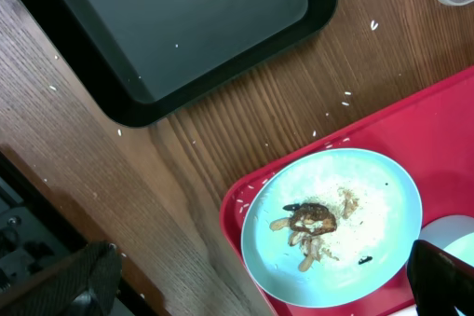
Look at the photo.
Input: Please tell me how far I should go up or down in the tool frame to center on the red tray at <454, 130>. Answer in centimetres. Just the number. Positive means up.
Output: -4.5
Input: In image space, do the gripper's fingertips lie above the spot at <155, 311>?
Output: yes
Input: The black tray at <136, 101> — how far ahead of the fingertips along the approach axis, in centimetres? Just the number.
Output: 17.2
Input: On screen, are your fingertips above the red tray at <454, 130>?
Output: no
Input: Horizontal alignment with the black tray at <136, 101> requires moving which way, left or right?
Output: left
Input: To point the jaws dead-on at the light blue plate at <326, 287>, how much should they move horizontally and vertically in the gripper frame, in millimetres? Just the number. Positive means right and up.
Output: [+69, -213]
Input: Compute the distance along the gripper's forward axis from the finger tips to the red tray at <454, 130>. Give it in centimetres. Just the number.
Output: 21.0
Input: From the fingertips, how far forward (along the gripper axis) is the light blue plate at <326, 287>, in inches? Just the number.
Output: 6.4
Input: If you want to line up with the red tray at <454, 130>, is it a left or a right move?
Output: right
